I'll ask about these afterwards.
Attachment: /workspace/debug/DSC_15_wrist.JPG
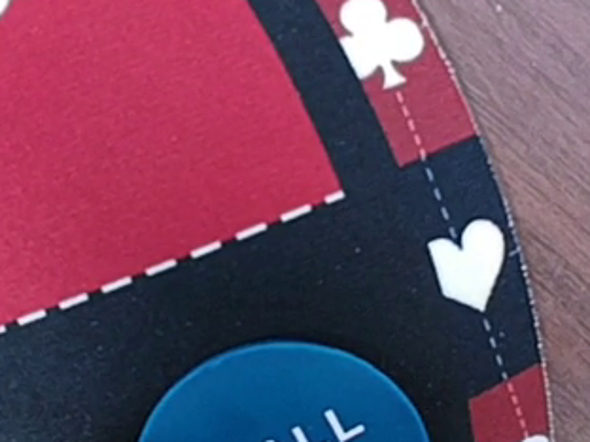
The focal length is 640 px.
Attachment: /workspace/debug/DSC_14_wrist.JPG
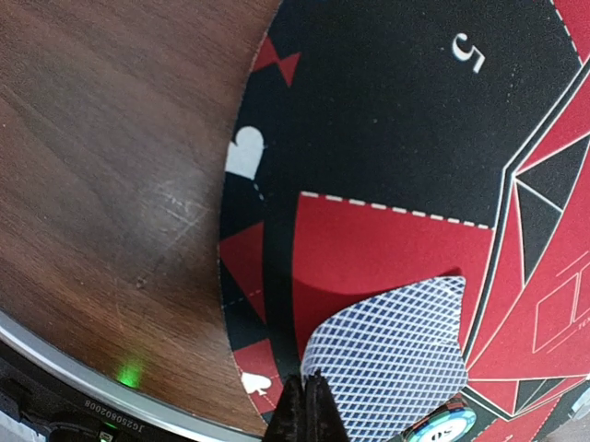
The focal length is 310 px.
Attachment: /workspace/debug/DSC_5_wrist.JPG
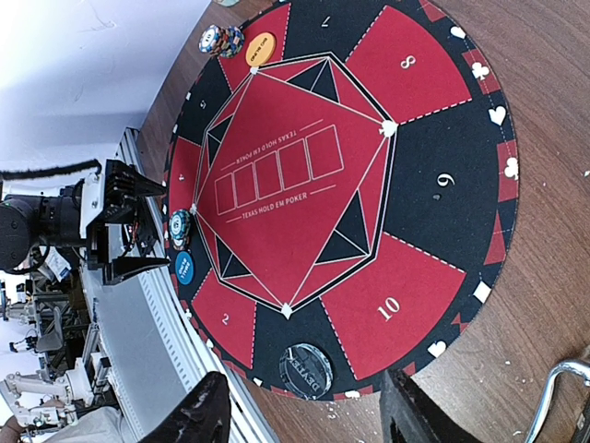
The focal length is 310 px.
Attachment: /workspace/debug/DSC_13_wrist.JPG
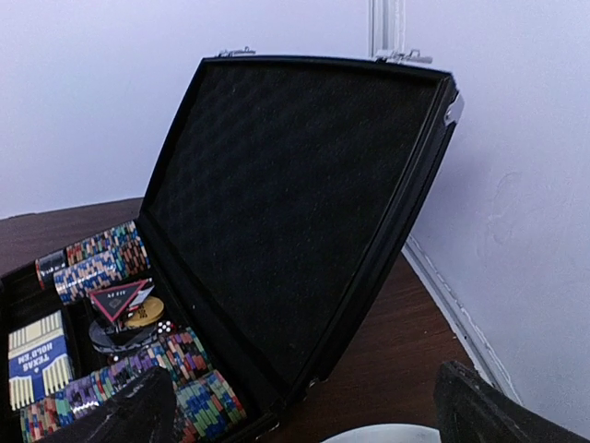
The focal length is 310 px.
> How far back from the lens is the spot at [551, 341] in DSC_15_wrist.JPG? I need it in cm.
11.0
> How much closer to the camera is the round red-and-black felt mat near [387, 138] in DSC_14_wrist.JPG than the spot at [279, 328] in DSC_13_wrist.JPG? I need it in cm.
9.9
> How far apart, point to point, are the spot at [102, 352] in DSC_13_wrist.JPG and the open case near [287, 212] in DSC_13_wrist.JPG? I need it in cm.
18.5
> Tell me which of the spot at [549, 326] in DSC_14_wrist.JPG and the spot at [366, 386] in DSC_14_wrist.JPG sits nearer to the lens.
spot at [366, 386] in DSC_14_wrist.JPG
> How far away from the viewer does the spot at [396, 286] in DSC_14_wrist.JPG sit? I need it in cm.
11.1
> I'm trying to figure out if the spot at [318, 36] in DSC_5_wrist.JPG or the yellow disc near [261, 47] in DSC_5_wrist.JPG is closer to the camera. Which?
spot at [318, 36] in DSC_5_wrist.JPG
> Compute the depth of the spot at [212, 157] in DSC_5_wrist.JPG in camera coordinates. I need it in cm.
40.1
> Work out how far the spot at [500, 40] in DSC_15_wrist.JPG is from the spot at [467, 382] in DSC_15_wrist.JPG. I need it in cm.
6.1
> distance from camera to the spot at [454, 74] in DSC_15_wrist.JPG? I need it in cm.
10.8
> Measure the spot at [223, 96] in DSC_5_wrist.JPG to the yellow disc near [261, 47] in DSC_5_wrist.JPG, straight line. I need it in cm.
8.8
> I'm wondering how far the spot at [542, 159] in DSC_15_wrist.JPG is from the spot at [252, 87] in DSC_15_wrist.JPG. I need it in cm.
5.3
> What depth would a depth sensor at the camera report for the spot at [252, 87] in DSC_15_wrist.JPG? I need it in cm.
10.1
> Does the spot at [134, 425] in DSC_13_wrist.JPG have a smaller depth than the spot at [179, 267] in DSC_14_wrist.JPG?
yes
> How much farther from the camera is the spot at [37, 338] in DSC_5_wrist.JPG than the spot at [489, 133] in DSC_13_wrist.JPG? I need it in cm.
184.8
